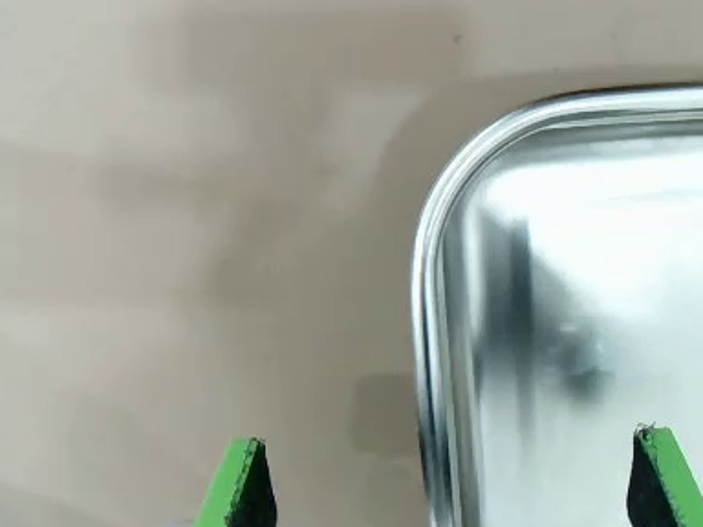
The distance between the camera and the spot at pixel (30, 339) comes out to 17.5 cm.
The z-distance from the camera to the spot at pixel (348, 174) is 15.5 cm.
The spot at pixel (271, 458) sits 17.6 cm from the camera.
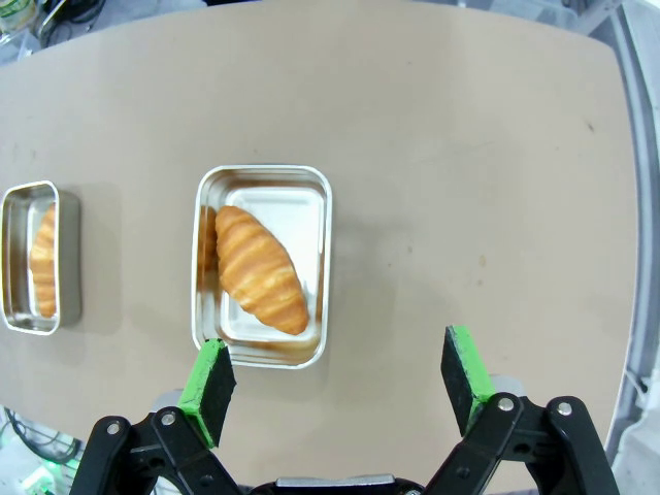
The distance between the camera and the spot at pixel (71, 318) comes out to 38.4 cm.
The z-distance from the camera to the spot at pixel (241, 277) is 34.7 cm.
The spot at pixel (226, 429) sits 39.5 cm from the camera.
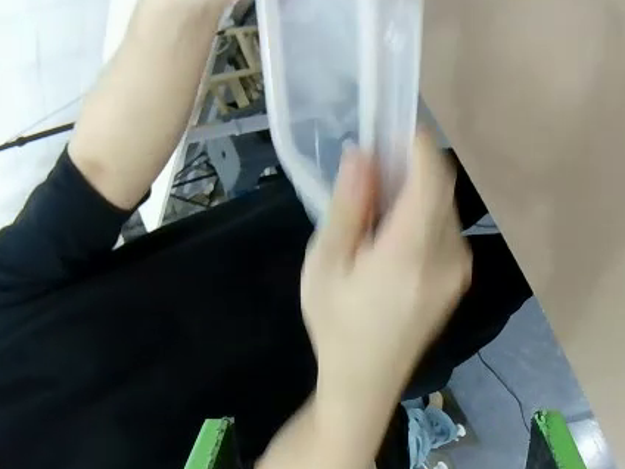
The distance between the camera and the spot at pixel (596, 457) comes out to 142.5 cm.
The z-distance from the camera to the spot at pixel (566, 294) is 45.4 cm.
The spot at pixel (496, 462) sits 190.0 cm from the camera.
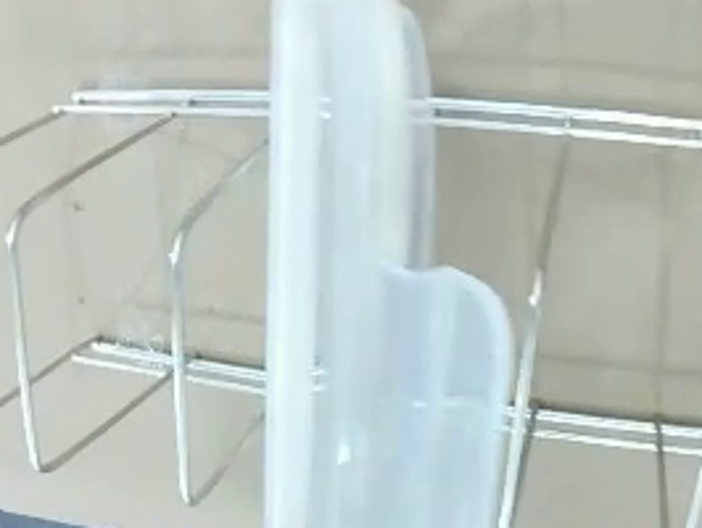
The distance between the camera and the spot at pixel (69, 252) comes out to 31.0 cm.
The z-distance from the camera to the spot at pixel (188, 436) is 31.8 cm.
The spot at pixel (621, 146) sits 25.4 cm from the camera.
